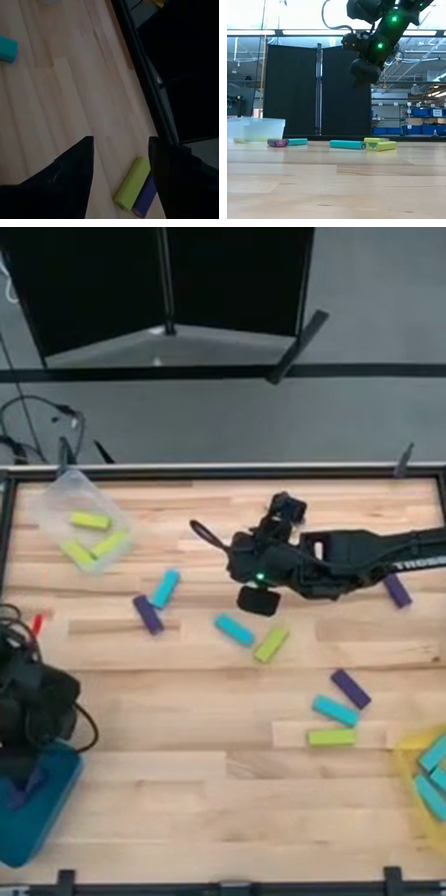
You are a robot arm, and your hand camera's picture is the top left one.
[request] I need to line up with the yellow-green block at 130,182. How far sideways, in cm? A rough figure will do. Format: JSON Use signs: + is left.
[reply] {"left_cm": -3}
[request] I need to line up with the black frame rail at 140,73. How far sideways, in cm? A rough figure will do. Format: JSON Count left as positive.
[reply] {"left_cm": -6}
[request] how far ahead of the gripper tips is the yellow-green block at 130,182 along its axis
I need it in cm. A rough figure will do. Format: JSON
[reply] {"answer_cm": 12}
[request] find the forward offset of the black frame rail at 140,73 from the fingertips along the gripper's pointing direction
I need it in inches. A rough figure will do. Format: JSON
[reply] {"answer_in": 10}
